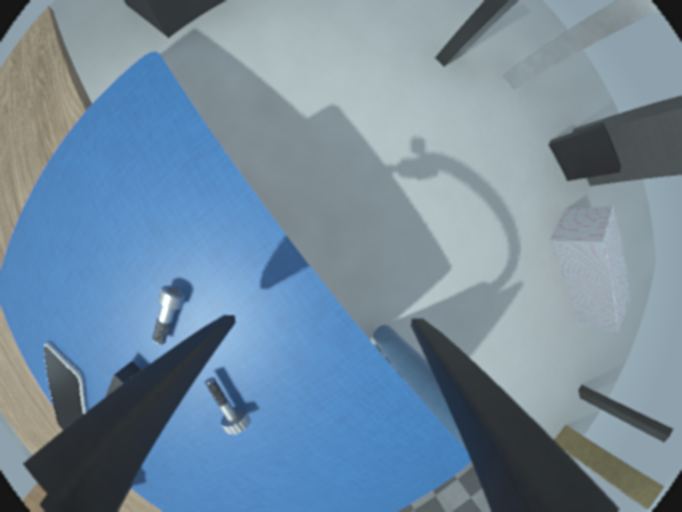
### Depth check: which is nearer the camera, the bolt located at (232, 418) or point (349, 303)?
The bolt located at (232, 418)

### Depth check: which is nearer the camera, point (312, 410) or point (576, 311)?
Point (312, 410)

### Depth check: which is nearer the camera, point (181, 226) or point (549, 84)?
Point (181, 226)

### The bolt located at (232, 418) from point (181, 226), distance? Round it.
15 cm

### Give me the depth of point (135, 240). Round it.
15 cm

